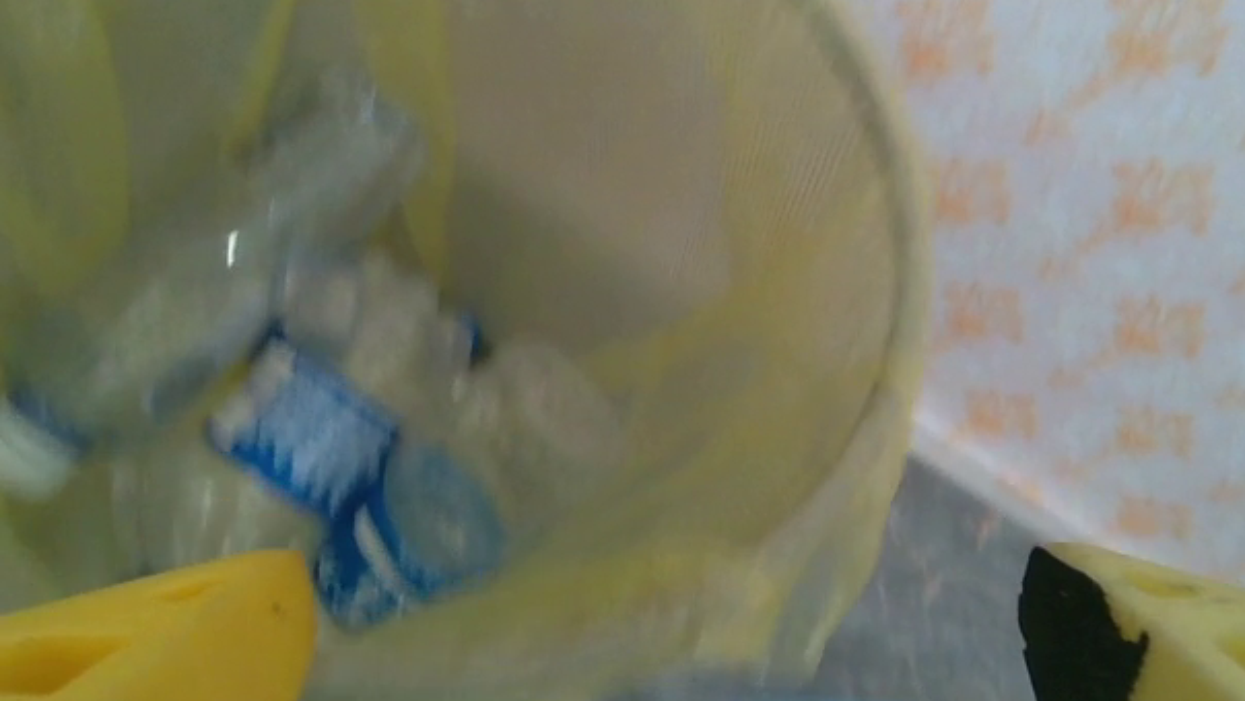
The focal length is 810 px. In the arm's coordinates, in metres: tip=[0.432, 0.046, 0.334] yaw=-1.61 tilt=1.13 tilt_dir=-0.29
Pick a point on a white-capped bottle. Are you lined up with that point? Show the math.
White-capped bottle: pixel (149, 357)
Going straight down, the gripper lands at: (551, 647)
Offset right in the image ≈ -0.092 m
Offset up in the image ≈ 0.114 m
Image right, in the arm's axes = (cos(yaw), sin(yaw)) = (cos(-1.61), sin(-1.61)) = (-0.039, -0.999)
Image up, in the arm's axes = (-sin(yaw), cos(yaw)) = (0.999, -0.039)
Move = offset right × image right + offset up × image up = -0.092 × (-0.039, -0.999) + 0.114 × (0.999, -0.039) = (0.117, 0.087) m
Goal = tip + move = (0.432, 0.046) + (0.117, 0.087) = (0.549, 0.133) m
Distance to move = √(0.117² + 0.087²) = 0.146 m
Lined up (within 0.02 m)? 0.146 ≥ 0.02, so no
